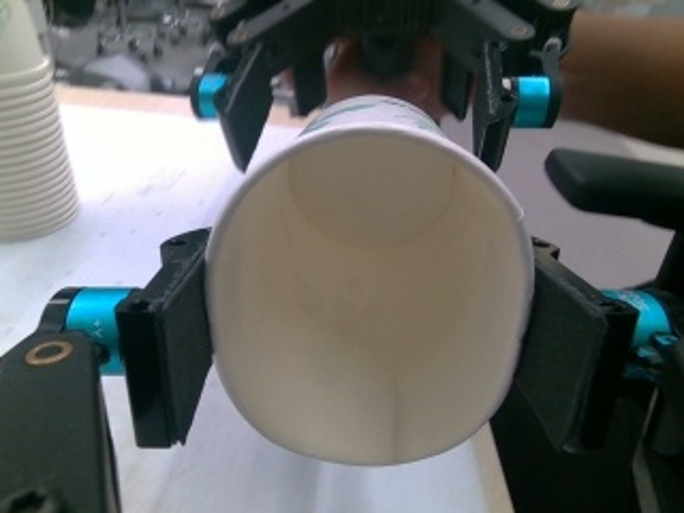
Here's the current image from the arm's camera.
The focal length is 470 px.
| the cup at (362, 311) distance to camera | 12.4 centimetres. |
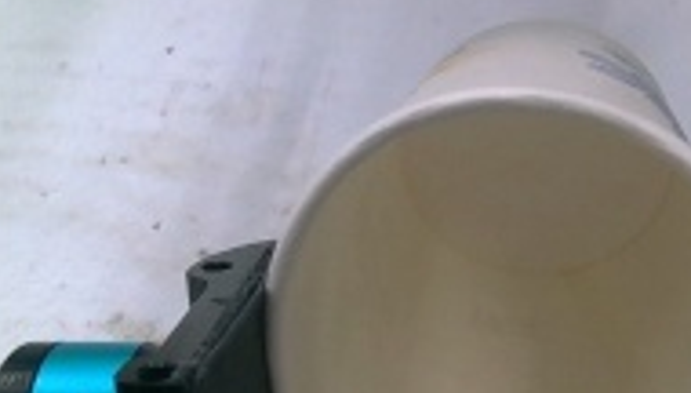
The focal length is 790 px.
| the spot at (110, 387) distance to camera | 8.4 centimetres. |
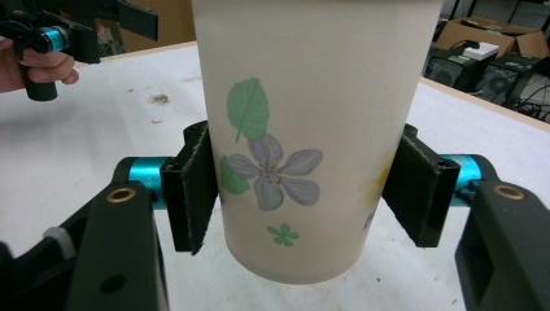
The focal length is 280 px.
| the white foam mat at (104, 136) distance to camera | 29.2 centimetres. |
